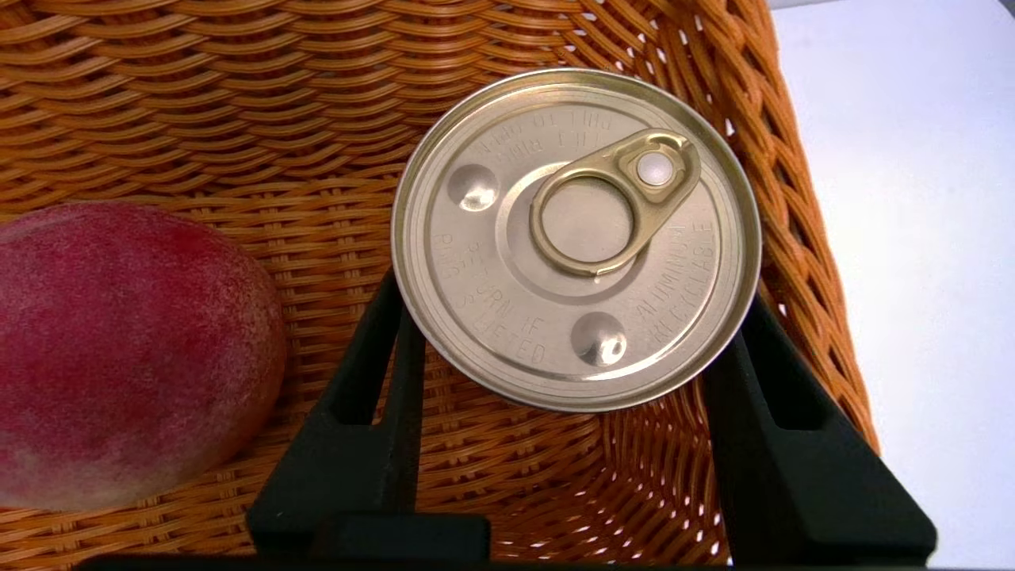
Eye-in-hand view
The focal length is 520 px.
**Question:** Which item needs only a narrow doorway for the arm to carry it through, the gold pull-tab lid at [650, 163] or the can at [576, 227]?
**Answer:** the gold pull-tab lid

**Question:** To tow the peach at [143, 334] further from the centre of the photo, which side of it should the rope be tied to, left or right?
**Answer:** left

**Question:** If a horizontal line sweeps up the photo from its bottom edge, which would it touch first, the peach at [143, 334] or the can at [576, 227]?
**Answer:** the peach

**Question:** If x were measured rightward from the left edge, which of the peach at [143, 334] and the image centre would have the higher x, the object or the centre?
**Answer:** the centre

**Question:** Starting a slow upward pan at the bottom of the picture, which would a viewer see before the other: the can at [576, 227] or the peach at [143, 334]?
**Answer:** the peach

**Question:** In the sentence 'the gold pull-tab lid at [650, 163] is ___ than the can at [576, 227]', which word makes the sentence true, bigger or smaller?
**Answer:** smaller

